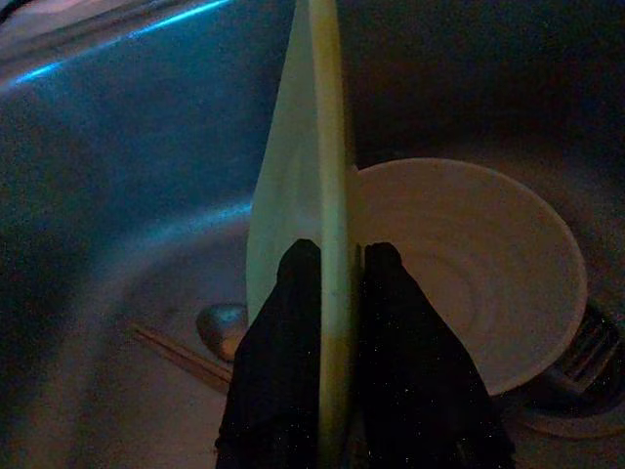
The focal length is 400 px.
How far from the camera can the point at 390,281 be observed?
2.85 inches

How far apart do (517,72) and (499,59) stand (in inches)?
0.68

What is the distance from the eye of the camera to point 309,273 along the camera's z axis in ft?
0.26

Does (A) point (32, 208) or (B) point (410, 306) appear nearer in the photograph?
(B) point (410, 306)

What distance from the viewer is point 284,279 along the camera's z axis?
7.6cm

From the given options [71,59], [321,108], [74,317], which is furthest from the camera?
[74,317]

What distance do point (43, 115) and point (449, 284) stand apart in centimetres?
29.2

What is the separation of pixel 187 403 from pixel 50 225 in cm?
16.2

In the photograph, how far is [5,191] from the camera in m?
0.26

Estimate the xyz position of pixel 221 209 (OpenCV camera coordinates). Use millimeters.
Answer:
(-73, -12, 322)

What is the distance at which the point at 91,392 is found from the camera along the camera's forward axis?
0.909 ft

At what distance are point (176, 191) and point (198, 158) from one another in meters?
0.04

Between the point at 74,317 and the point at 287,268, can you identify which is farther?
the point at 74,317

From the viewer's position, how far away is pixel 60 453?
0.25m

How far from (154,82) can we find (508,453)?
0.27 meters

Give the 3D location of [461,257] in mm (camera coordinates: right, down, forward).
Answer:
(106, 23, 268)

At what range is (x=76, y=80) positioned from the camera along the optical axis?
249 millimetres

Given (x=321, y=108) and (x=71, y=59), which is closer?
(x=321, y=108)

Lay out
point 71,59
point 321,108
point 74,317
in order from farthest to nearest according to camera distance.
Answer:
point 74,317
point 71,59
point 321,108

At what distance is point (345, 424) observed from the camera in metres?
0.06

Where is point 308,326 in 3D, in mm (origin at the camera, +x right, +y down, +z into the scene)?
(0, 17, 65)

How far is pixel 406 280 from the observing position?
0.07 meters

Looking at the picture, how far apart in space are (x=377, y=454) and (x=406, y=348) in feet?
0.06
